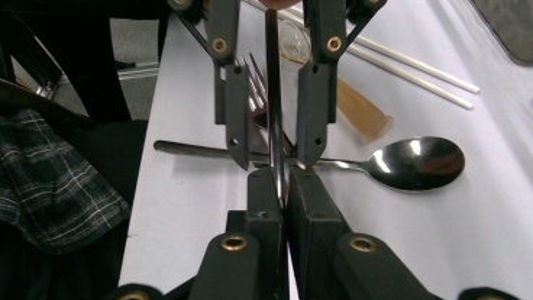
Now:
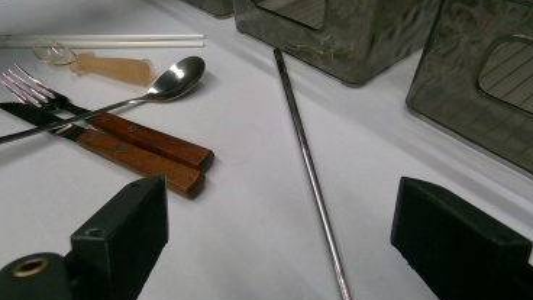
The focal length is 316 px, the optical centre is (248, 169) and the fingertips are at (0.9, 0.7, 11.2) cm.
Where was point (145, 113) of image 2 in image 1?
[352, 188]
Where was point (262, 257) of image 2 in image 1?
out of view
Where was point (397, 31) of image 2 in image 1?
out of view
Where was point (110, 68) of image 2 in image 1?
[343, 101]
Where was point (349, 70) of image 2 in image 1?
out of view
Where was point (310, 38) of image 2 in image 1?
out of view
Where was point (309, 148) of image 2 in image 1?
out of view
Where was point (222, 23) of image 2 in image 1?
[515, 73]
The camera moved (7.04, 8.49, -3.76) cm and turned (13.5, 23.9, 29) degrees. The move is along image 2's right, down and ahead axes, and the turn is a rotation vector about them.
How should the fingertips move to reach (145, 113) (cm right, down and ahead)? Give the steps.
In image 1: (352, 188)
Lens distortion: small
Corrected for the turn = (352, 188) rotated by (-13.5, -23.9, -29) degrees = (237, 240)
Disparity in y = 240 - 113 = 127 px
Pixels from centre = 240 - 169 = 71 px
Depth = (focal length × move down - pixels from centre × move ahead) / disparity = (316 × 8.49 - 71 × (-3.76)) / 127 = (2682.84 - (-266.96)) / 127 = 2949.8 / 127 = 23.2 cm
Right of the camera = (x - centre x) × depth / focal length = (145 - 248) × 23.2 / 316 = -7.6 cm
Down from the camera = (y - centre y) × depth / focal length = (113 - 169) × 23.2 / 316 = -4.1 cm
Offset = (right, down, depth) - fingertips = (-7.6, -4.1, 23.2) - (0.9, 0.7, 11.2) = (-8.5, -4.8, 12.0) cm
Would closing now pinch that exact spot? no
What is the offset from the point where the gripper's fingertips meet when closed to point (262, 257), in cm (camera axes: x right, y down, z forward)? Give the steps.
In image 1: out of view, so can't triangulate
Depth by eye ≈ 14.8 cm
Right of the camera = (x - centre x) × depth / focal length = (262 - 248) × 14.8 / 316 = 0.7 cm
Down from the camera = (y - centre y) × depth / focal length = (257 - 169) × 14.8 / 316 = 4.1 cm
Offset = (right, down, depth) - fingertips = (0.7, 4.1, 14.8) - (0.9, 0.7, 11.2) = (-0.2, 3.4, 3.6) cm
Would closing now pinch that exact spot? no
